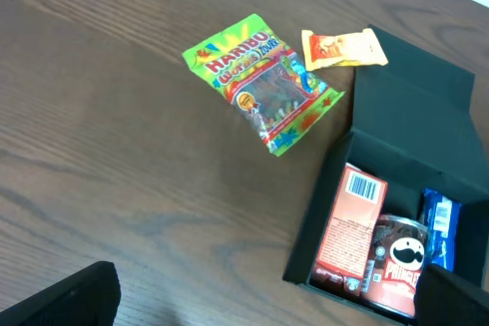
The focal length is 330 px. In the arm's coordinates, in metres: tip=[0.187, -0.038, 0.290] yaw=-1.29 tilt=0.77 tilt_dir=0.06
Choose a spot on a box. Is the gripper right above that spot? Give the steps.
Box: at (412, 144)
Going straight down, the gripper lands at: (210, 267)
Gap right in the image ~ 0.230 m
Gap up in the image ~ 0.145 m
Image right, in the arm's axes = (cos(yaw), sin(yaw)) = (cos(-1.29), sin(-1.29)) = (0.277, -0.961)
Image up, in the arm's axes = (-sin(yaw), cos(yaw)) = (0.961, 0.277)
Move = gap right * image right + gap up * image up = 0.230 * (0.277, -0.961) + 0.145 * (0.961, 0.277) = (0.203, -0.181) m
Goal = tip + move = (0.187, -0.038) + (0.203, -0.181) = (0.390, -0.219) m
Distance to move = sqrt(0.203**2 + (-0.181)**2) = 0.272 m
Lined up (within 0.02 m)? 0.272 >= 0.02, so no
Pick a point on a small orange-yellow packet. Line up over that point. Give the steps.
Small orange-yellow packet: at (352, 49)
Going straight down, the gripper lands at: (210, 267)
Gap right in the image ~ 0.186 m
Gap up in the image ~ 0.305 m
Image right, in the arm's axes = (cos(yaw), sin(yaw)) = (cos(-1.29), sin(-1.29)) = (0.277, -0.961)
Image up, in the arm's axes = (-sin(yaw), cos(yaw)) = (0.961, 0.277)
Move = gap right * image right + gap up * image up = 0.186 * (0.277, -0.961) + 0.305 * (0.961, 0.277) = (0.345, -0.094) m
Goal = tip + move = (0.187, -0.038) + (0.345, -0.094) = (0.532, -0.132) m
Distance to move = sqrt(0.345**2 + (-0.094)**2) = 0.358 m
Lined up to begin with (within 0.02 m)? 0.358 >= 0.02, so no
